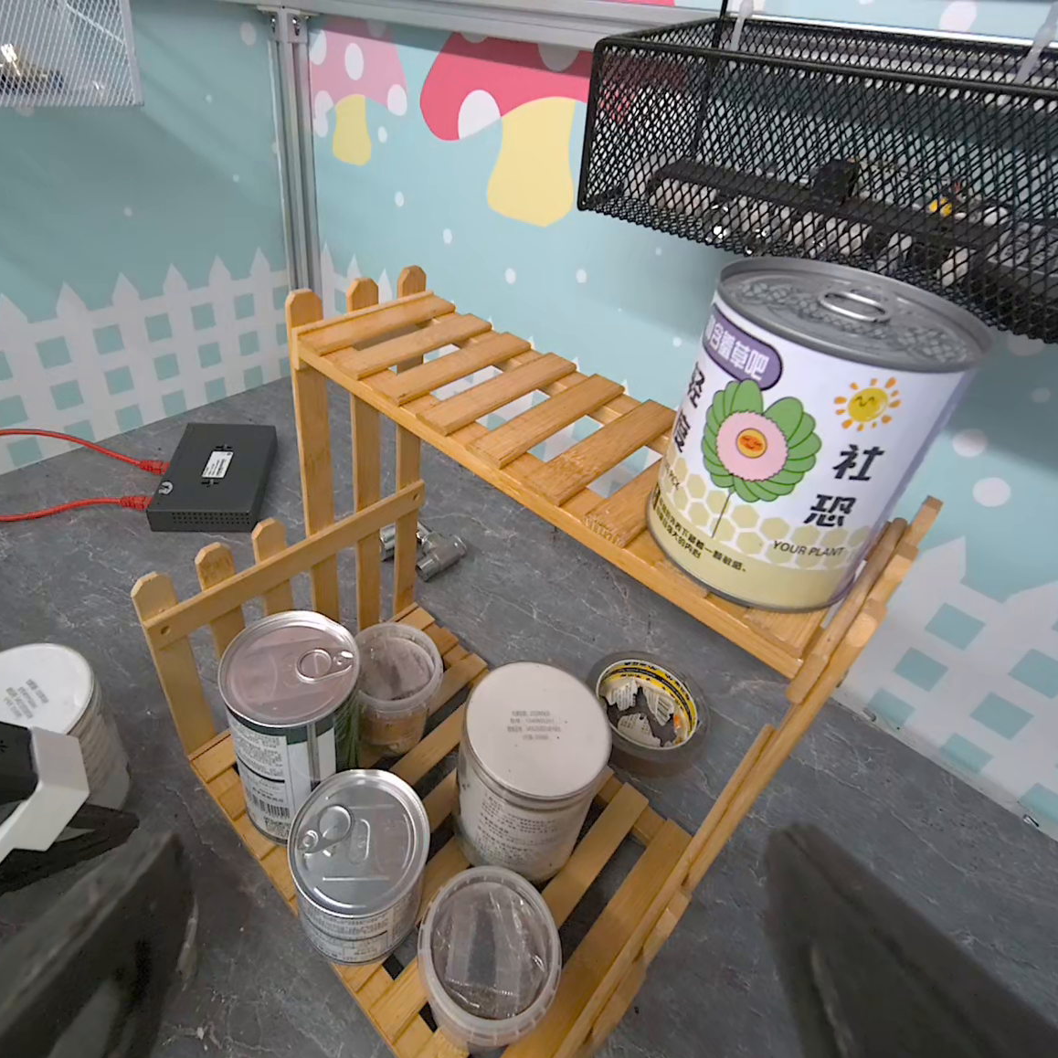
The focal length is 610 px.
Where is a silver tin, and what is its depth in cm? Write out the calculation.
Location: (356, 851)
Opposite edges: (290, 867), (424, 867)
Size in pixels = 424 - 290 = 134 px
Actual size: about 7.1 cm
Depth = focal length * actual size / size in pixels = 610 * 7.1 / 134 = 32.3 cm
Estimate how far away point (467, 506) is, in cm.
70.3
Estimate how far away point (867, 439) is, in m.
0.165
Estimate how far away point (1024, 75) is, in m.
0.336
